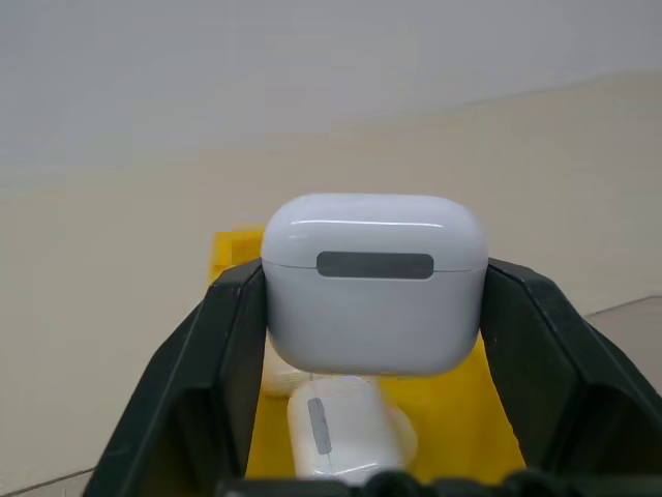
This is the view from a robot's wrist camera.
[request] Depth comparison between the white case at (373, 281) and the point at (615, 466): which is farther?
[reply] The white case at (373, 281) lies farther out.
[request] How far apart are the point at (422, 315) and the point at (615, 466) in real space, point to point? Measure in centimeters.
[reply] approx 4.0 cm
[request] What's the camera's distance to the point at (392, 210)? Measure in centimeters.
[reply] 8.4 cm.
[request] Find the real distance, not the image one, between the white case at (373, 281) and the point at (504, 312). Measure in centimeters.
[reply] About 2.7 cm.
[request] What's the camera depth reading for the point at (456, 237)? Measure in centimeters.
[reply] It's roughly 8.1 cm from the lens.
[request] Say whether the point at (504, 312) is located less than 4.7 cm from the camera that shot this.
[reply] no
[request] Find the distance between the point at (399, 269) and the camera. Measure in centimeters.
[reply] Around 8.4 cm.
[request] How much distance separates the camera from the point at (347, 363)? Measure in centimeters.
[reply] It's roughly 9.2 cm from the lens.
